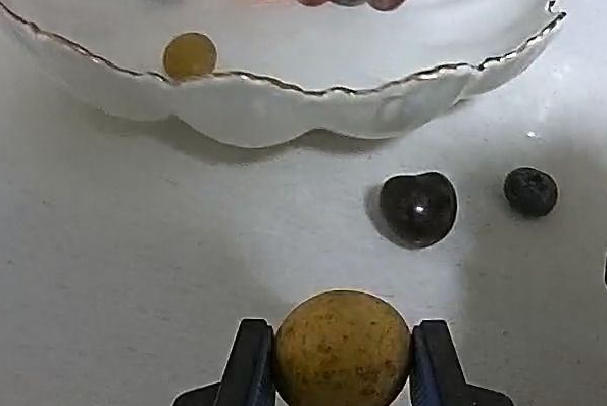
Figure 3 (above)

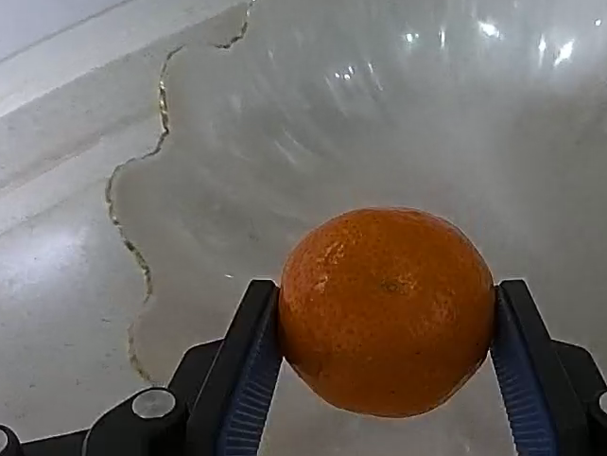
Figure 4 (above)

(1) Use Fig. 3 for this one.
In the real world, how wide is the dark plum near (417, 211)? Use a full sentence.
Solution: The width across the dark plum near (417, 211) works out to 29 millimetres.
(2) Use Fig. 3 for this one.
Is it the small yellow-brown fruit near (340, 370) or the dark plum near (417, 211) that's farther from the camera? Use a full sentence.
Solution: Given the small yellow-brown fruit near (340, 370) and the dark plum near (417, 211), the farther one from the lens is the dark plum.
